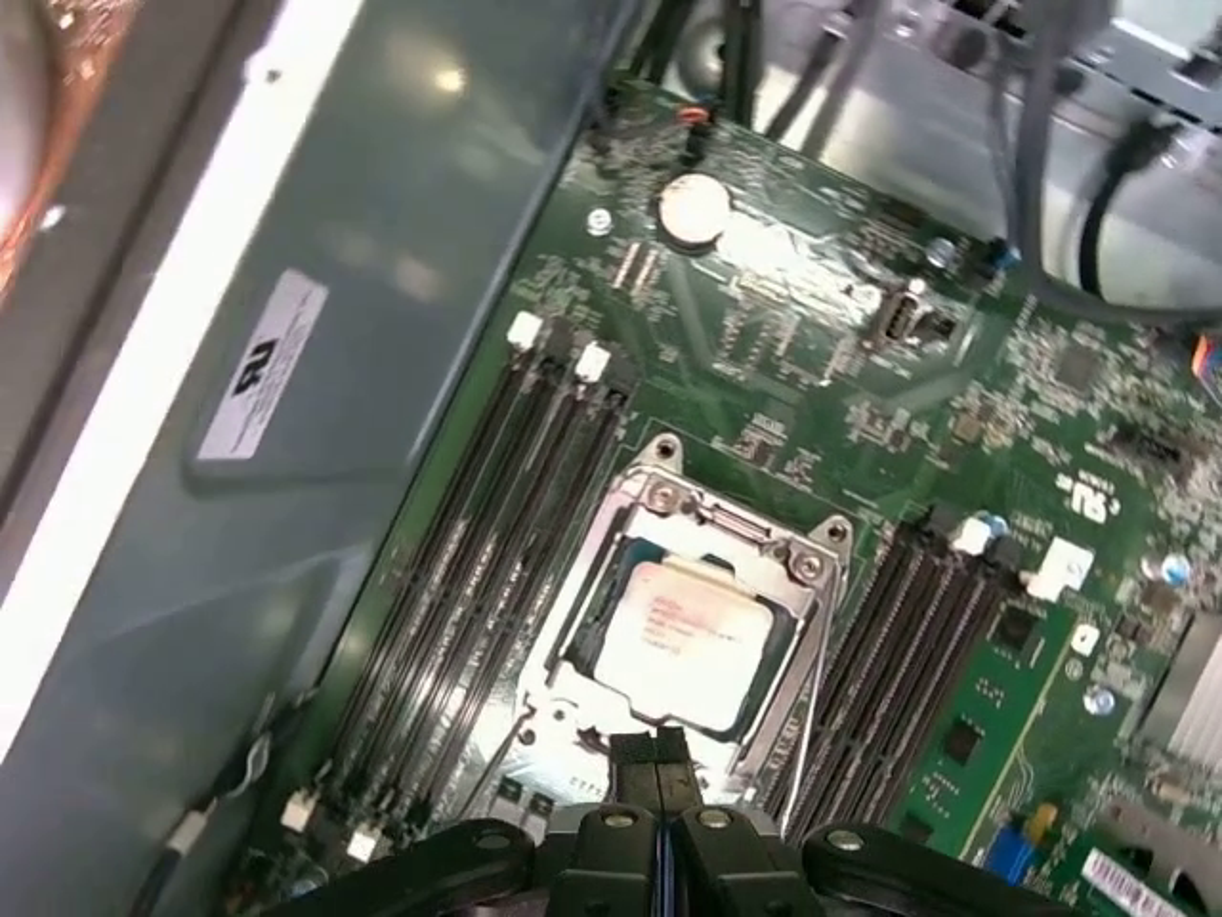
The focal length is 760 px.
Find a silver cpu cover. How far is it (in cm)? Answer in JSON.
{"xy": [694, 606], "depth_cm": 21.4}
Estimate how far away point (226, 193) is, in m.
0.073
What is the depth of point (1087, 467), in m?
0.223
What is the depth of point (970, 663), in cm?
21.5
